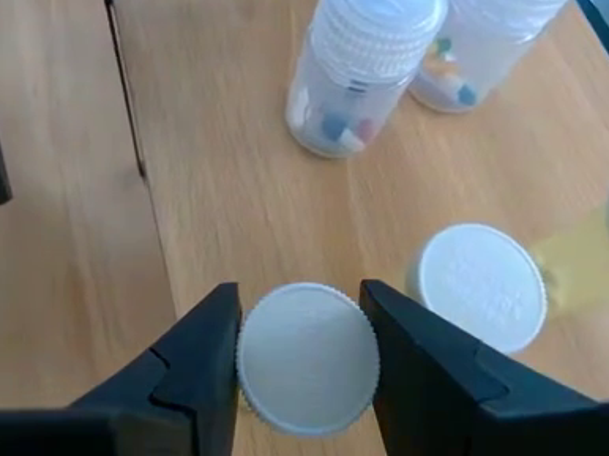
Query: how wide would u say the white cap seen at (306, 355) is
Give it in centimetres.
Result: 2.4
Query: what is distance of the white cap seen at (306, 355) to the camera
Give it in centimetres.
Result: 8.7
